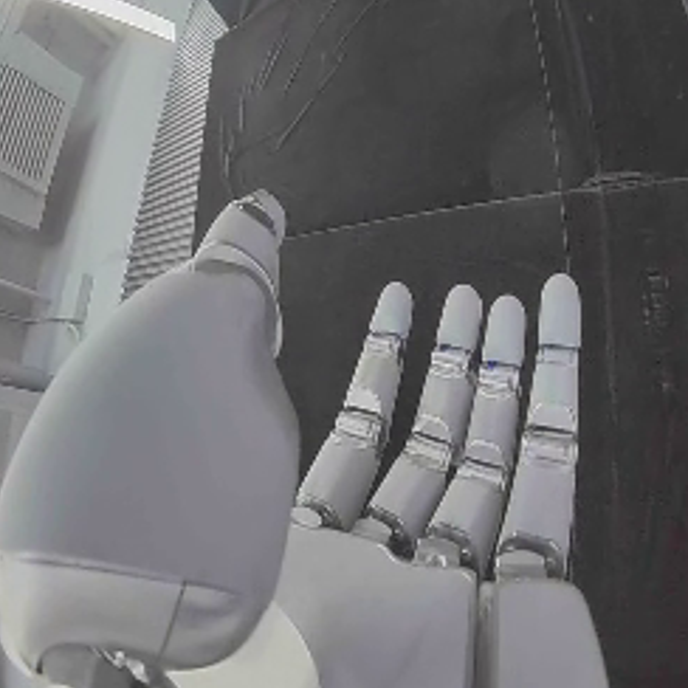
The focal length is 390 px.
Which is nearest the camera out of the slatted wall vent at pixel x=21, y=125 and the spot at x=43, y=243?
the slatted wall vent at pixel x=21, y=125

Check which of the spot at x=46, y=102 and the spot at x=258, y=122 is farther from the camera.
the spot at x=46, y=102

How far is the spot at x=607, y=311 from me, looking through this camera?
58.9 cm

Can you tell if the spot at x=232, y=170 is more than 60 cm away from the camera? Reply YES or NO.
YES

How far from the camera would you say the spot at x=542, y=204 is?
66.9 cm

